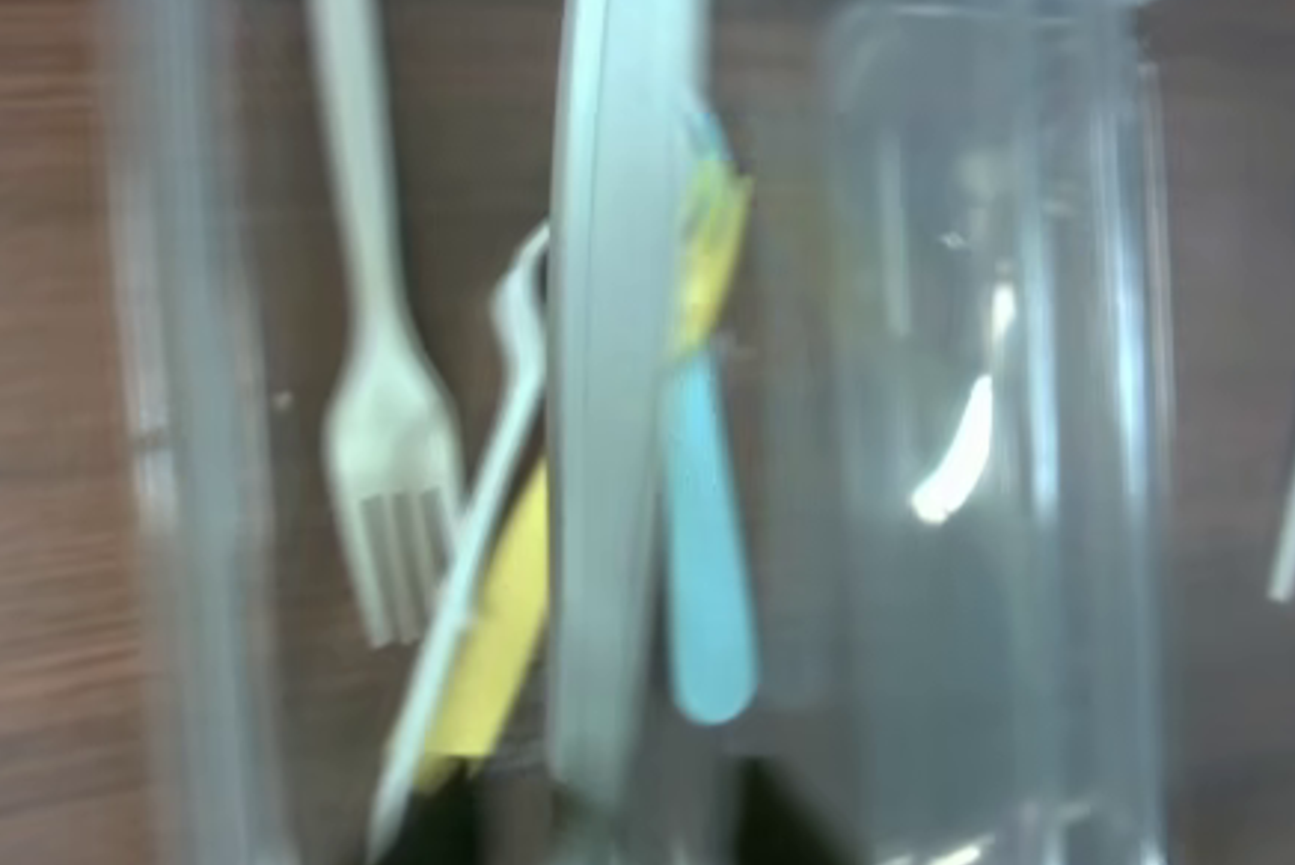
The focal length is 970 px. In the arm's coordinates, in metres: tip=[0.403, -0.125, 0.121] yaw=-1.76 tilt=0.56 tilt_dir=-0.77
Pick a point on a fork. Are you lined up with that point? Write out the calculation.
Fork: pixel (393, 456)
Spot straight below the gripper: (424, 607)
Error right in the picture ≈ -0.007 m
Error up in the picture ≈ 0.034 m
Picture right, in the arm's axes = (cos(yaw), sin(yaw)) = (cos(-1.76), sin(-1.76)) = (-0.188, -0.982)
Picture up, in the arm's axes = (-sin(yaw), cos(yaw)) = (0.982, -0.188)
Move = error right × picture right + error up × picture up = -0.007 × (-0.188, -0.982) + 0.034 × (0.982, -0.188) = (0.035, 0.000) m
New position = tip + move = (0.403, -0.125) + (0.035, 0.000) = (0.438, -0.125) m
Distance to move = √(0.035² + 0.000²) = 0.035 m
Lined up (within 0.02 m)? 0.035 ≥ 0.02, so no
